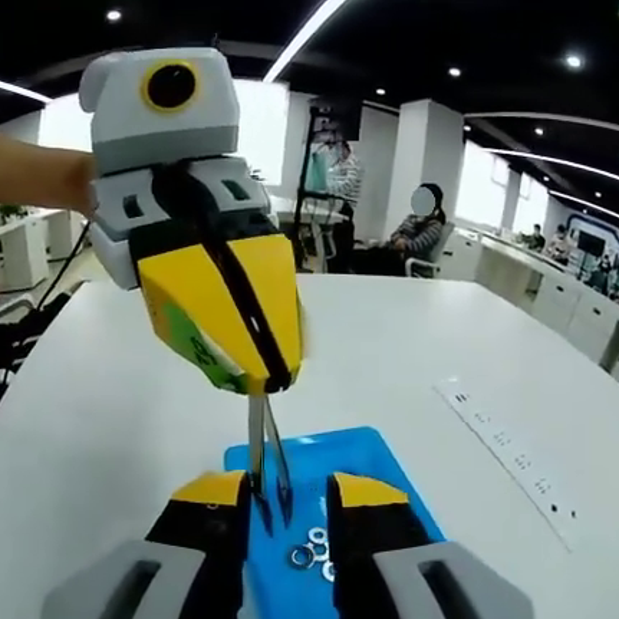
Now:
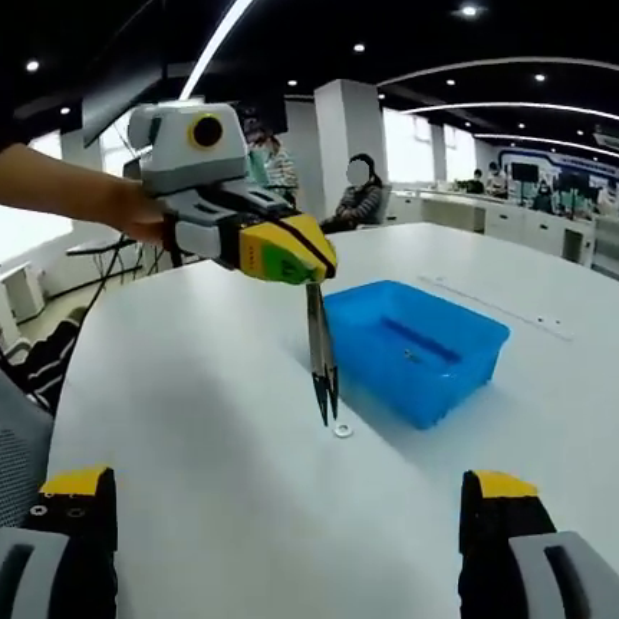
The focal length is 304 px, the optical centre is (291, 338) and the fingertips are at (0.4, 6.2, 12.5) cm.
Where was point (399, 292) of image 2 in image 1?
[376, 449]
